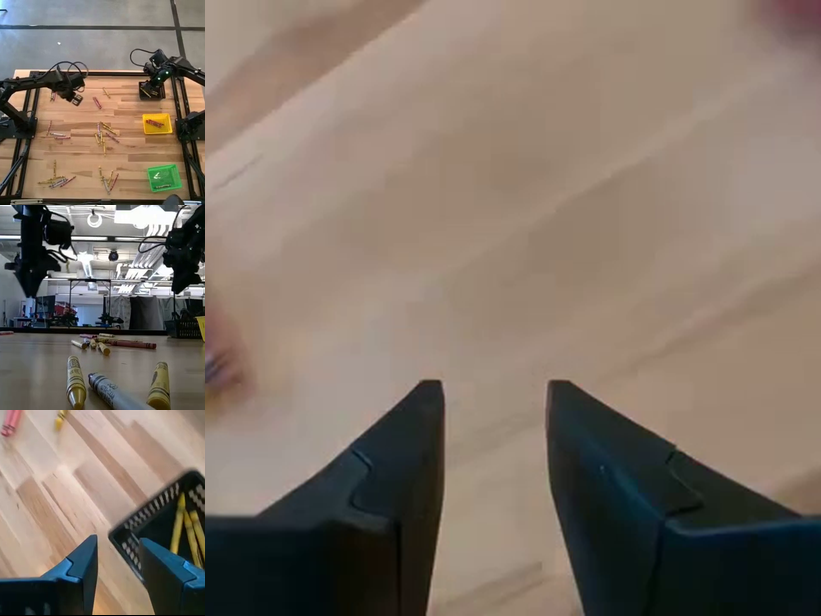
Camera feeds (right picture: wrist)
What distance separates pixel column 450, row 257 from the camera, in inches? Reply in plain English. Measured from the camera, pixel column 450, row 257 is 8.4 in away.
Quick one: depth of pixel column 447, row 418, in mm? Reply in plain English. The z-distance from the camera to pixel column 447, row 418 is 223 mm.
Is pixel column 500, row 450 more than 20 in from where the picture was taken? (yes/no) no
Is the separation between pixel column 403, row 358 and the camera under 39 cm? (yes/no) yes
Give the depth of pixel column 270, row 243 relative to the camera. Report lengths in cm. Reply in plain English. In this image, the depth of pixel column 270, row 243 is roughly 21.2 cm.
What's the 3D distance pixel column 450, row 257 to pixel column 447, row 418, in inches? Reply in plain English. The segment joining pixel column 450, row 257 and pixel column 447, row 418 has a length of 2.6 in.
